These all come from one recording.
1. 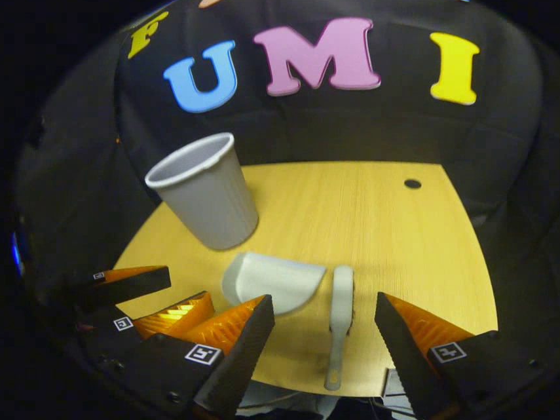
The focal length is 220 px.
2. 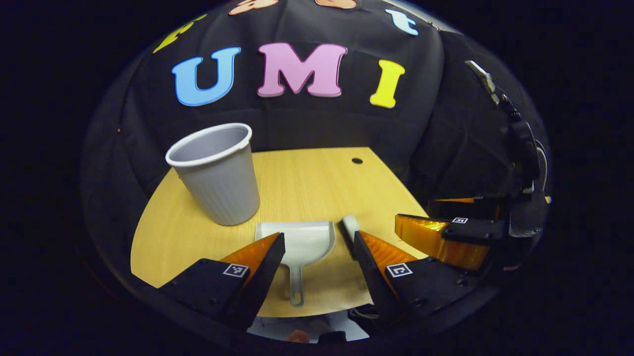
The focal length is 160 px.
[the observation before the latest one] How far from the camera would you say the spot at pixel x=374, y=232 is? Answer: 44.6 cm
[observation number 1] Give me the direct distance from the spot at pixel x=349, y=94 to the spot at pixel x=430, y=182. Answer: 40.3 cm
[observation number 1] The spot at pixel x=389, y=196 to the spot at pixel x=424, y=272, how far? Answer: 27.3 cm
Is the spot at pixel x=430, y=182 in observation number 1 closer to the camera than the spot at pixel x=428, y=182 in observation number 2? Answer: Yes
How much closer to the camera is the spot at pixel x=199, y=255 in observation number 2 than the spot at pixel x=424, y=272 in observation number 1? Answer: 9.6 cm
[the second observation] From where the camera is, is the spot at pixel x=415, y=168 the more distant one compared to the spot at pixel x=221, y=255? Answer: Yes
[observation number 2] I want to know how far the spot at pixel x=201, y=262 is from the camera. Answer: 6.9 cm
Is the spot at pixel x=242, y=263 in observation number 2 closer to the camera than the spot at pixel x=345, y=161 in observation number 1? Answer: Yes
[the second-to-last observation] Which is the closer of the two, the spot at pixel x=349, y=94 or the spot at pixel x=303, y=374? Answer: The spot at pixel x=303, y=374
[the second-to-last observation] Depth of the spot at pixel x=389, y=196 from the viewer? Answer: 52.1 cm
